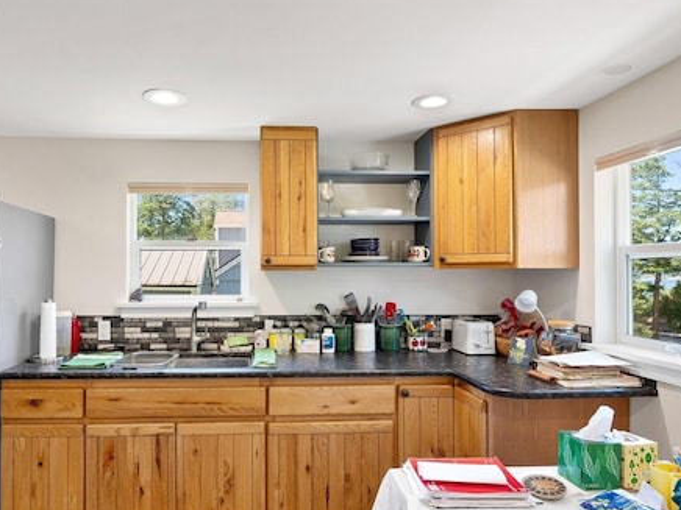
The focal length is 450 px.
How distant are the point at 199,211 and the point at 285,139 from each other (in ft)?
2.47

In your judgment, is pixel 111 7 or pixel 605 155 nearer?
pixel 111 7

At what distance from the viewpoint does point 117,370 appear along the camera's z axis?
6.78 ft

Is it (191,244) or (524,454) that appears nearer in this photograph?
(524,454)

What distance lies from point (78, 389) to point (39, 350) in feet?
1.54

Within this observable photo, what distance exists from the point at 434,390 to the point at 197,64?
1850 mm

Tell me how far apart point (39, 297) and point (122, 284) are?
1.52 ft

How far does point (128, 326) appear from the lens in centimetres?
266

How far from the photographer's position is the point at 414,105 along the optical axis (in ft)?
7.75

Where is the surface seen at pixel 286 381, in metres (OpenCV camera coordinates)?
(-0.27, 0.62, 2.17)

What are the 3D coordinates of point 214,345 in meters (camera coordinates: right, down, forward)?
(-0.80, 0.57, 2.72)

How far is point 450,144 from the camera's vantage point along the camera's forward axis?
268 centimetres

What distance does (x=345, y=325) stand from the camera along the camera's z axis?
281cm

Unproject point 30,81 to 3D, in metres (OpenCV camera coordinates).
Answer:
(-1.38, -0.77, 1.87)

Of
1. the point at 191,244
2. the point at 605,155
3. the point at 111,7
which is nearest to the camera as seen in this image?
the point at 111,7

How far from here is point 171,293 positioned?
2788mm

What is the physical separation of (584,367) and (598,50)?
130 cm

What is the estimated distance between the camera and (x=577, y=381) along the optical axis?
204cm

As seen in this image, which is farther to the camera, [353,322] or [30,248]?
[353,322]

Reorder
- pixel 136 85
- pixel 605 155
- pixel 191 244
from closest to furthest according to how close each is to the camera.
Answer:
pixel 136 85 < pixel 605 155 < pixel 191 244

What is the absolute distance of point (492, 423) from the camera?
2003mm

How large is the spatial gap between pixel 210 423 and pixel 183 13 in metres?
1.75

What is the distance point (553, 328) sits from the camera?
98.9 inches
